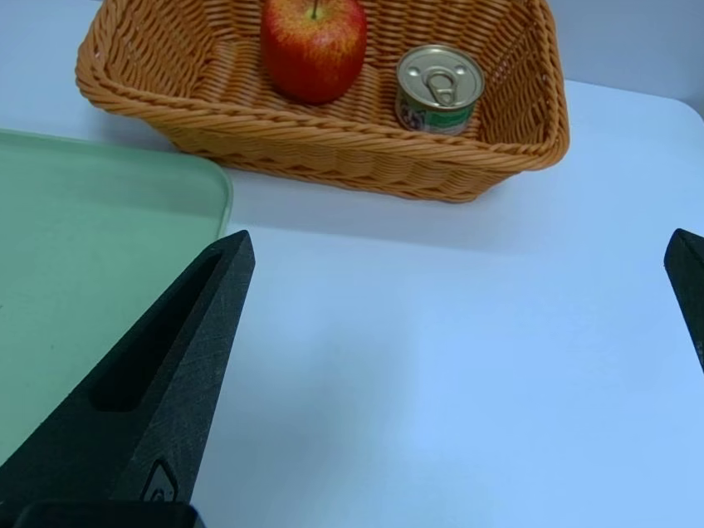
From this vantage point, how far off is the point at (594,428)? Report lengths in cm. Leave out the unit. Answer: 32.0
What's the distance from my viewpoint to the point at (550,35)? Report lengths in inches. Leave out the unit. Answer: 14.9
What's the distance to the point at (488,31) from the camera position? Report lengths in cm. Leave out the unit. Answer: 43.0
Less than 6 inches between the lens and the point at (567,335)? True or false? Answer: false
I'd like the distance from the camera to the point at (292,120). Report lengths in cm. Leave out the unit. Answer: 31.3
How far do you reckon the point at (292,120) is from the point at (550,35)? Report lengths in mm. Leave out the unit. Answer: 208
